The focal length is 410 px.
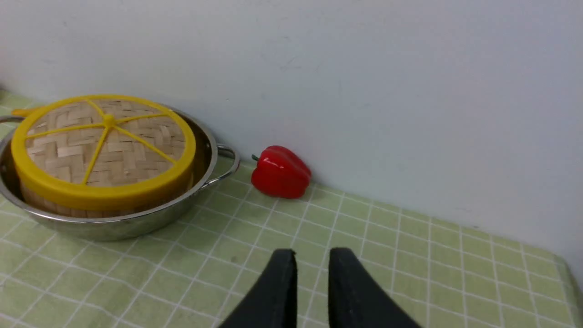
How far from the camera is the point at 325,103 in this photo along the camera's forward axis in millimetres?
610

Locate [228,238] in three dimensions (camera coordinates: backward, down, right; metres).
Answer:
(-0.573, 0.094, -0.099)

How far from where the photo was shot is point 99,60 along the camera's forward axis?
665 millimetres

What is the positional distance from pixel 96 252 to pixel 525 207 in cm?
60.6

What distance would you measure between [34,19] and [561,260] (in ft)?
2.973

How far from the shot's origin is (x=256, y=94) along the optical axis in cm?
63.2

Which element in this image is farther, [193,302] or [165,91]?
[165,91]

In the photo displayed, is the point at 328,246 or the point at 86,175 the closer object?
the point at 86,175

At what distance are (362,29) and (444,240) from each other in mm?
338

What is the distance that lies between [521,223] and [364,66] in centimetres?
34.9

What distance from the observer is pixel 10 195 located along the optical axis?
480 millimetres

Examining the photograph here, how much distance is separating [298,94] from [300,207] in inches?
6.88

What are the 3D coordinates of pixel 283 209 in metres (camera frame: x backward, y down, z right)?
(-0.638, 0.059, -0.026)

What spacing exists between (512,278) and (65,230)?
59.9cm

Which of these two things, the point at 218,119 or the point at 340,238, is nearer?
the point at 340,238

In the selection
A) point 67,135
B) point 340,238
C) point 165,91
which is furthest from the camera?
point 165,91

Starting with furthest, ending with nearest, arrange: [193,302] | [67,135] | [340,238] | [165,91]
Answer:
[165,91] > [340,238] > [67,135] > [193,302]

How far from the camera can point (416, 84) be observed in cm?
55.8

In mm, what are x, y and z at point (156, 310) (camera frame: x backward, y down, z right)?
(-473, 158, -163)

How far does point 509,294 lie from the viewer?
57.1 cm

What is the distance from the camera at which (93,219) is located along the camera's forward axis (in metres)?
0.471

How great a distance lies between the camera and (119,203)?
494 millimetres

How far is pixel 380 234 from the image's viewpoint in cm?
62.8
